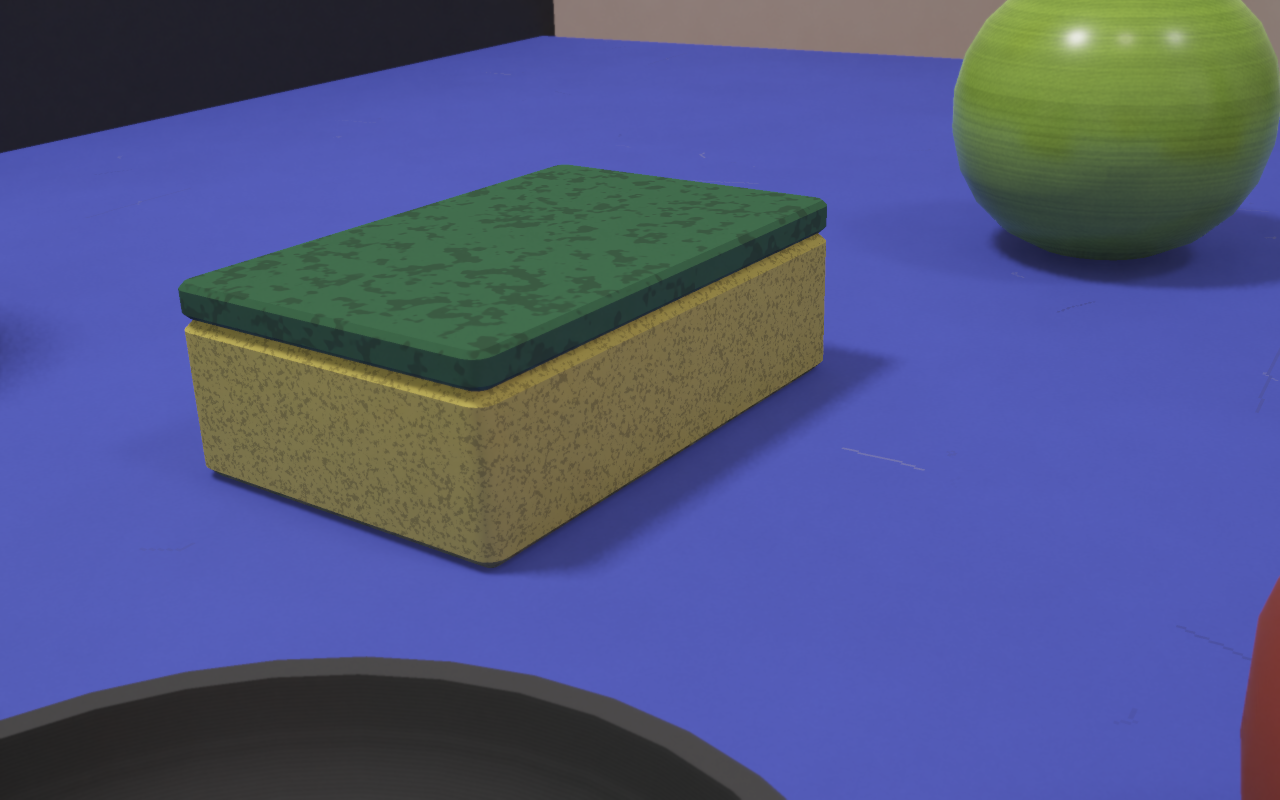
farther from lens, the sponge at (504, 350) or pixel (1230, 331):
Pixel (1230, 331)
lens-to-pixel (970, 115) distance:
322 millimetres
depth reading for pixel (595, 415):
210 millimetres
pixel (343, 93) distance to camera:
597 millimetres
range to pixel (1224, 77):
296 millimetres
